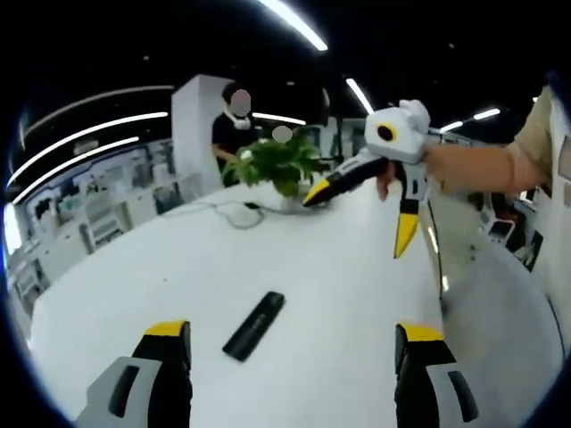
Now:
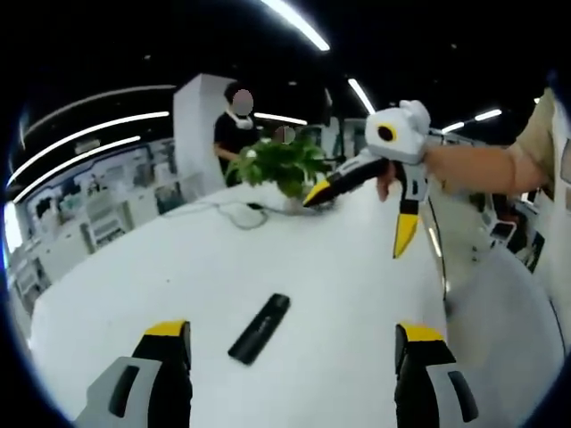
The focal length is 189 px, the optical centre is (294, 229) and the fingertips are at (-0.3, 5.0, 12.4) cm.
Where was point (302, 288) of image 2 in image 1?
[297, 287]
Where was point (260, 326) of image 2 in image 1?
[254, 324]
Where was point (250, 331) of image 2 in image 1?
[244, 328]
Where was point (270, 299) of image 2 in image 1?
[265, 297]
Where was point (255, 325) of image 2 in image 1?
[249, 323]
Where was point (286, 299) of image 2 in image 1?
[281, 296]
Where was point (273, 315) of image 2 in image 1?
[267, 312]
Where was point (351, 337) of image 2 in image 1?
[346, 336]
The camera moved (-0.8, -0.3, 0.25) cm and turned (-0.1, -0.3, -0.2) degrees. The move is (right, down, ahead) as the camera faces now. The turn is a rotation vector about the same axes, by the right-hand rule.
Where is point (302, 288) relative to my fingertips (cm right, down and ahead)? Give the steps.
Same point in image 1: (297, 287)
Lens distortion: small
With the camera's turn undone = (297, 287) rotated by (0.1, 0.3, 0.2) degrees = (298, 287)
Parallax in x = 298 - 302 = -4 px, too small to triangulate
Depth by eye ~ 37.0 cm
Right of the camera ~ 1.5 cm
Down from the camera ~ 12.0 cm
From the fingertips = (right, down, depth) - fingertips = (1.5, 12.0, 37.0) - (-0.3, 5.0, 12.4) = (1.8, 7.0, 24.6) cm
Would closing now pinch that exact spot? no
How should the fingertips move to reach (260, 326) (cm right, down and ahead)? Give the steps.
Same point in image 1: (254, 324)
Lens distortion: too large to triangulate
Depth by eye ~ 27.2 cm
Right of the camera ~ -5.6 cm
Down from the camera ~ 15.7 cm
From the fingertips = (right, down, depth) - fingertips = (-5.6, 15.7, 27.2) - (-0.3, 5.0, 12.4) = (-5.3, 10.7, 14.8) cm
Would closing now pinch that exact spot? no
